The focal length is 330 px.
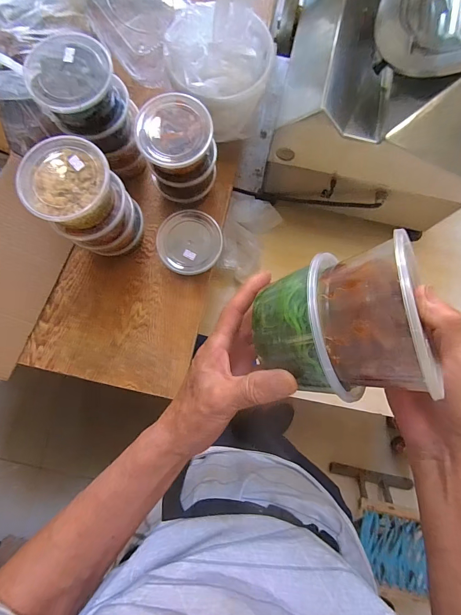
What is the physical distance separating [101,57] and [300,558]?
0.604 metres

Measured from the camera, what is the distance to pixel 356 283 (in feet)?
0.681

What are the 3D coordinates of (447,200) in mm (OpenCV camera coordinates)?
(429, -212, 651)

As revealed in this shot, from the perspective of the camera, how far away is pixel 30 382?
4.704 feet

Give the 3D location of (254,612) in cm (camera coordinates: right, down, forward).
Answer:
(1.6, 20.2, 21.9)

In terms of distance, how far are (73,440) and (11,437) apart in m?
0.325

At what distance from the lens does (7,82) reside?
49.2cm

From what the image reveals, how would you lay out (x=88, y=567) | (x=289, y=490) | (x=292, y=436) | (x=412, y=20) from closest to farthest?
(x=88, y=567) → (x=289, y=490) → (x=412, y=20) → (x=292, y=436)

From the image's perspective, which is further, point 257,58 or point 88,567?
point 257,58

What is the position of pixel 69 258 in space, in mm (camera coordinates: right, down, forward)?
(-304, -93, 621)

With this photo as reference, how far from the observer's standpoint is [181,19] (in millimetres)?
495

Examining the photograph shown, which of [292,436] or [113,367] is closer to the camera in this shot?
[113,367]

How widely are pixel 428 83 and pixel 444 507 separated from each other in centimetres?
63.2

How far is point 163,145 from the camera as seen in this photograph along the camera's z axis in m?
0.484

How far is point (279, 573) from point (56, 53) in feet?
2.082

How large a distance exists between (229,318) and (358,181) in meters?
0.559

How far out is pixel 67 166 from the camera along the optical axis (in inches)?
16.45

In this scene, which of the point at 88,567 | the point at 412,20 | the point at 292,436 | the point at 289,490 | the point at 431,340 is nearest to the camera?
the point at 431,340

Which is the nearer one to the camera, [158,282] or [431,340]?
[431,340]

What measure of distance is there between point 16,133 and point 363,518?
1.293m

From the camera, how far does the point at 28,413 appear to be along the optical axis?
1.441 m

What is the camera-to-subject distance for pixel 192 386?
0.887ft

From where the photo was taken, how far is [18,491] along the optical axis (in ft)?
4.421
